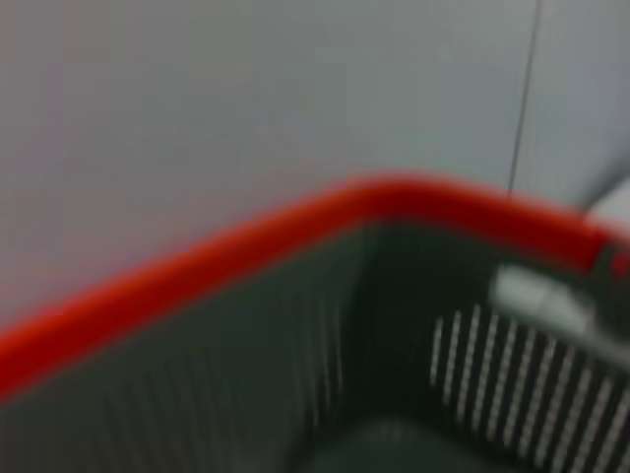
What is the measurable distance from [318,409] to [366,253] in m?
0.101

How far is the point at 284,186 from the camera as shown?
308 mm

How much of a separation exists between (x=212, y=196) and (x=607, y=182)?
0.568 metres

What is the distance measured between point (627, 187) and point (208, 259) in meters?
0.615

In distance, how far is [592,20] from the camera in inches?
19.81

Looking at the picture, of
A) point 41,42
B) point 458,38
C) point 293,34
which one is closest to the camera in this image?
point 41,42

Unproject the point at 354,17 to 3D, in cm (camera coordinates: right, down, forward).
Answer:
(2.3, -11.0, 29.6)

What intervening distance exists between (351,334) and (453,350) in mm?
58

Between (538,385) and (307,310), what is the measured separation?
12.7 centimetres

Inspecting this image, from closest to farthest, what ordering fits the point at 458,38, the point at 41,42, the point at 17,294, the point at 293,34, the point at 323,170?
1. the point at 41,42
2. the point at 17,294
3. the point at 293,34
4. the point at 323,170
5. the point at 458,38

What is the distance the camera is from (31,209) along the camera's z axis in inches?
8.75

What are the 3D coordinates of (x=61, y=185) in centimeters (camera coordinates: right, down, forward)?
(-9.3, -2.1, 22.6)

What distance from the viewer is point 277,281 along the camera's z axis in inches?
11.69

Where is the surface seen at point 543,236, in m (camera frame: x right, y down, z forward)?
(0.114, -0.002, 0.292)

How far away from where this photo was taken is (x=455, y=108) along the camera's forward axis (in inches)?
15.51

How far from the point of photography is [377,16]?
30.8cm

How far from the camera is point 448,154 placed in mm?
408

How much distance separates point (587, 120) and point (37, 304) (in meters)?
0.521

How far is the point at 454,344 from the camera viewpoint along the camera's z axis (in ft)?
1.119

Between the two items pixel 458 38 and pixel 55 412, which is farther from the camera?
pixel 458 38

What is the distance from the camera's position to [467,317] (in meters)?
0.328

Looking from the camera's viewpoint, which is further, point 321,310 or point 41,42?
point 321,310
